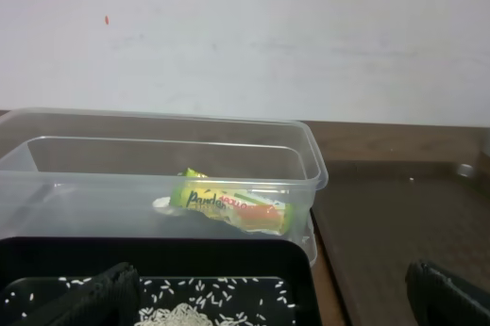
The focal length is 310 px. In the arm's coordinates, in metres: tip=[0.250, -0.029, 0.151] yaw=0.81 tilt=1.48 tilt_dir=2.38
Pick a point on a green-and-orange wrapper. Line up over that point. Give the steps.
Green-and-orange wrapper: at (237, 206)
Where the gripper would land: below the image
Error right in the image: about -0.021 m
Error up in the image: about 0.143 m
Image right, in the arm's axes = (cos(yaw), sin(yaw)) = (cos(0.81), sin(0.81)) = (0.689, 0.724)
Image up, in the arm's axes = (-sin(yaw), cos(yaw)) = (-0.724, 0.689)
Move = error right * image right + error up * image up = -0.021 * (0.689, 0.724) + 0.143 * (-0.724, 0.689) = (-0.118, 0.083) m
Target = tip + move = (0.250, -0.029) + (-0.118, 0.083) = (0.132, 0.054) m
Length of the move = sqrt((-0.118)^2 + 0.083^2) = 0.144 m
Lined up already (within 0.02 m)? 0.144 >= 0.02, so no
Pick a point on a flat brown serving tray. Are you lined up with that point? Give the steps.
Flat brown serving tray: at (412, 234)
Where the gripper would land: below the image
Error right in the image: about 0.178 m
Error up in the image: about 0.200 m
Image right, in the arm's axes = (cos(yaw), sin(yaw)) = (cos(0.81), sin(0.81)) = (0.689, 0.724)
Image up, in the arm's axes = (-sin(yaw), cos(yaw)) = (-0.724, 0.689)
Move = error right * image right + error up * image up = 0.178 * (0.689, 0.724) + 0.200 * (-0.724, 0.689) = (-0.022, 0.267) m
Target = tip + move = (0.250, -0.029) + (-0.022, 0.267) = (0.228, 0.238) m
Length of the move = sqrt((-0.022)^2 + 0.267^2) = 0.268 m
Lined up (within 0.02 m)? 0.268 >= 0.02, so no
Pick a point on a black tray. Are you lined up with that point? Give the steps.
Black tray: at (156, 258)
Where the gripper would land: below the image
Error right in the image: about -0.087 m
Error up in the image: about 0.124 m
Image right, in the arm's axes = (cos(yaw), sin(yaw)) = (cos(0.81), sin(0.81)) = (0.689, 0.724)
Image up, in the arm's axes = (-sin(yaw), cos(yaw)) = (-0.724, 0.689)
Move = error right * image right + error up * image up = -0.087 * (0.689, 0.724) + 0.124 * (-0.724, 0.689) = (-0.150, 0.022) m
Target = tip + move = (0.250, -0.029) + (-0.150, 0.022) = (0.100, -0.007) m
Length of the move = sqrt((-0.150)^2 + 0.022^2) = 0.152 m
Lined up (within 0.02 m)? 0.152 >= 0.02, so no
